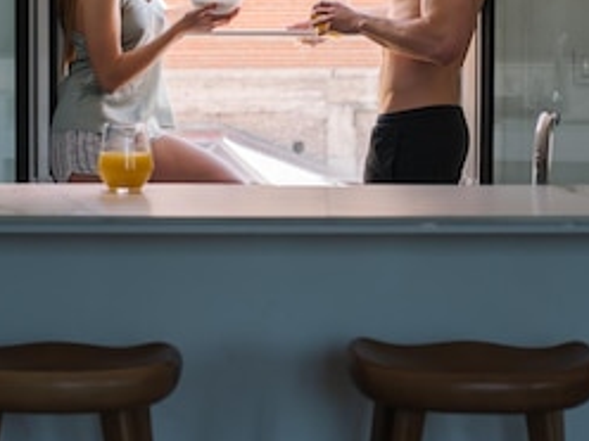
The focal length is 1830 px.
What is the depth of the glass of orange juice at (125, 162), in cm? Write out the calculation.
Edge pixels: (125, 124), (125, 191)
Physical size ≈ 12.2 cm
Apparent size = 191 - 124 = 67 px
Distance = focal length * physical size / apparent size = 1830 * 12.2 / 67 = 333.2 cm
